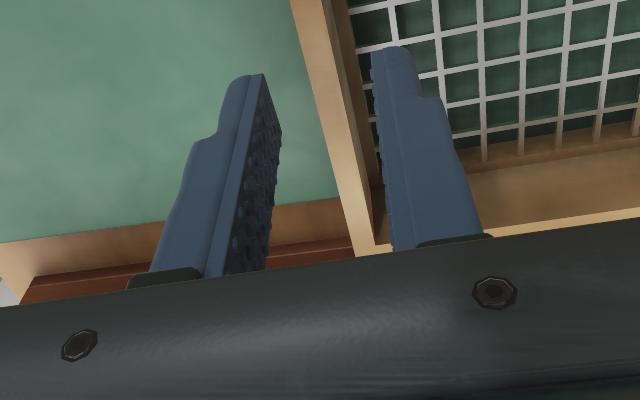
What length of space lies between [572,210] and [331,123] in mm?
92

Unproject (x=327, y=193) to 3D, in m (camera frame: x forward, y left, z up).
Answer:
(0.236, -0.003, 0.003)

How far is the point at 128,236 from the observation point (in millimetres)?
269

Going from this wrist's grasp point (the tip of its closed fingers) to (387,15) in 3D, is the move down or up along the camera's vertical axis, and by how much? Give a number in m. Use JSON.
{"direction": "up", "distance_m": 0.034}

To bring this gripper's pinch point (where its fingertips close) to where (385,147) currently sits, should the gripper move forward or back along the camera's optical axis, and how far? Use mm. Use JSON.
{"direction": "back", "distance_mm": 43}

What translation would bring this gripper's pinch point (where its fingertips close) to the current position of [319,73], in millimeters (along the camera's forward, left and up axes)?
(2, 1, 6)

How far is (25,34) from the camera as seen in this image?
19.1 cm

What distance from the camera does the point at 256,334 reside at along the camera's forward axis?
62 mm

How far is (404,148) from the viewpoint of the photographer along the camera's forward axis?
0.342 feet

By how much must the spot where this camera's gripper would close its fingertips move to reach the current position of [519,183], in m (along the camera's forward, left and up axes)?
(0.054, -0.075, -0.023)

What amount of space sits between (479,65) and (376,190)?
0.207ft

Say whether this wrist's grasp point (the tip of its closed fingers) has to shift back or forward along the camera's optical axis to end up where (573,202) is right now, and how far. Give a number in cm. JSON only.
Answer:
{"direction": "forward", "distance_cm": 4.0}

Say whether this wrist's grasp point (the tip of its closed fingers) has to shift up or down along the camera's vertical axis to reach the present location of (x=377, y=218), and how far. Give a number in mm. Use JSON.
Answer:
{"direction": "down", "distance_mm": 37}

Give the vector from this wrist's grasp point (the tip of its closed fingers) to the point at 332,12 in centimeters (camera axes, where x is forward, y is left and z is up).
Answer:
(2.1, -0.3, 3.0)

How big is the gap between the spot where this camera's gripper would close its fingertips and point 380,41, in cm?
4.5

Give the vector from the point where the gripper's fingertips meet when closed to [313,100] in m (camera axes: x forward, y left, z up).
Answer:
(0.056, 0.004, 0.008)

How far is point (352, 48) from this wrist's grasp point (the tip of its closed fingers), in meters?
0.039

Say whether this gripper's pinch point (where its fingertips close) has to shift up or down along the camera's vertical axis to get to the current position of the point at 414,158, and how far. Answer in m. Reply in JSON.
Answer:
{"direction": "down", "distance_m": 0.022}

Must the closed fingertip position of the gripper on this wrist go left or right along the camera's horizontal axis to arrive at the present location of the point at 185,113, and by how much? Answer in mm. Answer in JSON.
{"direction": "left", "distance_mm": 54}

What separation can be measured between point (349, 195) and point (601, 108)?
0.099 meters
